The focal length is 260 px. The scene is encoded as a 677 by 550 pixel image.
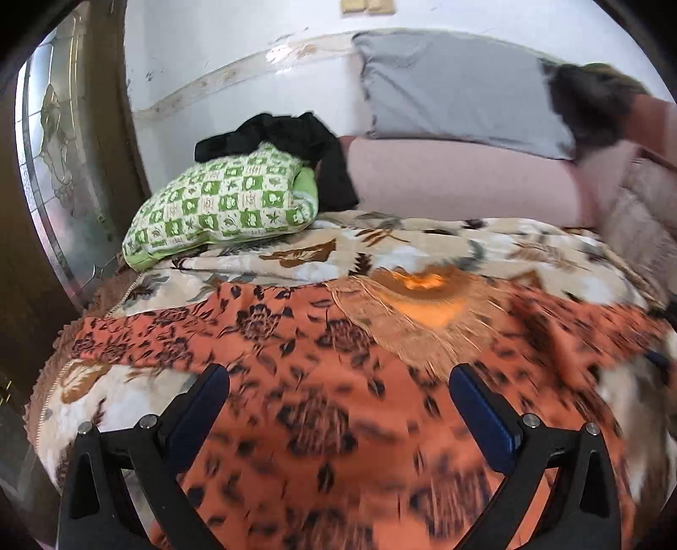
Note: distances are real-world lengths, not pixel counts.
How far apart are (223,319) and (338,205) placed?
348mm

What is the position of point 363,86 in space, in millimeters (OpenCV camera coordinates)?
(69, -544, 534)

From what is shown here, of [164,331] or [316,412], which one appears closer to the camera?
[316,412]

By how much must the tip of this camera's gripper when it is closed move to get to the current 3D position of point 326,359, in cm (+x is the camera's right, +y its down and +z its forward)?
(-1.3, 4.6, 16.6)

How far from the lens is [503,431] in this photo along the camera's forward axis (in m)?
0.062

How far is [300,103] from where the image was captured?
68.2 centimetres

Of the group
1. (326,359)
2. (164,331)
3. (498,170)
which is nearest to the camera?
(326,359)

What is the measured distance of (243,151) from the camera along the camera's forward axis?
537mm

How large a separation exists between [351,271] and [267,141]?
1.347 ft

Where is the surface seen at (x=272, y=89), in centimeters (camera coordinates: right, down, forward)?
(-22.0, -67.3, 66.0)

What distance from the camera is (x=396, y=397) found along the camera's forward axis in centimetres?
23.3

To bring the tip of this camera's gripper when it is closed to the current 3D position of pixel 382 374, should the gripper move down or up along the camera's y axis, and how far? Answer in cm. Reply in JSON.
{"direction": "down", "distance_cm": 5.5}

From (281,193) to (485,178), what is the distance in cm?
45.0

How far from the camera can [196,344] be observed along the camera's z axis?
1.118ft

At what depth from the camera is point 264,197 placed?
47.5cm

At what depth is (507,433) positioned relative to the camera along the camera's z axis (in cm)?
6.0

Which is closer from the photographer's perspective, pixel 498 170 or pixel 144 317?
pixel 144 317

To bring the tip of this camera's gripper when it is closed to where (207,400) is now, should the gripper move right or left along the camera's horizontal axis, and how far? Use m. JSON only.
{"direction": "left", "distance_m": 0.052}

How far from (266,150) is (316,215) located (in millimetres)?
216

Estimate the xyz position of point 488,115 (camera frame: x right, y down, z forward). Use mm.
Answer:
(385, -447, 467)

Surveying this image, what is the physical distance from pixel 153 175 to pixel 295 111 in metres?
0.760

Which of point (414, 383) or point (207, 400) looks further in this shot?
point (414, 383)

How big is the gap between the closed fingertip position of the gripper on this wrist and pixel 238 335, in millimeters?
258

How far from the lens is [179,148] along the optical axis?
0.838 meters

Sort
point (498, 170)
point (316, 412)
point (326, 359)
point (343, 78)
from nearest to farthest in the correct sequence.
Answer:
1. point (316, 412)
2. point (326, 359)
3. point (498, 170)
4. point (343, 78)

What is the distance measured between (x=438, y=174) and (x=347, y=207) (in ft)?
0.725

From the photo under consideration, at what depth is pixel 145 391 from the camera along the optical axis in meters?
0.279
